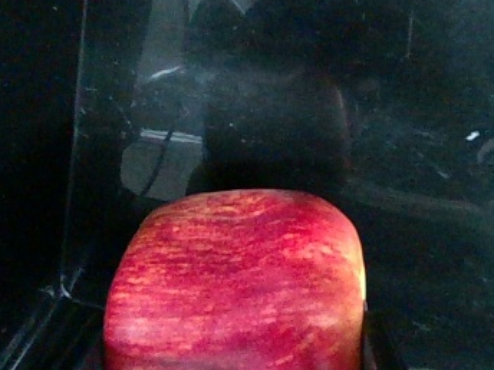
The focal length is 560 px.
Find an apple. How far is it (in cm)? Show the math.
Pixel: (236, 320)
Edges: (104, 324), (362, 324)
Size in pixels = 362 - 104 = 258 px
Actual size ≈ 6.2 cm
Depth = focal length * actual size / size in pixels = 560 * 6.2 / 258 = 13.5 cm
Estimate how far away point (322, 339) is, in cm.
12.7
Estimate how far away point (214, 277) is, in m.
0.131
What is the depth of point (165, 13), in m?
0.182
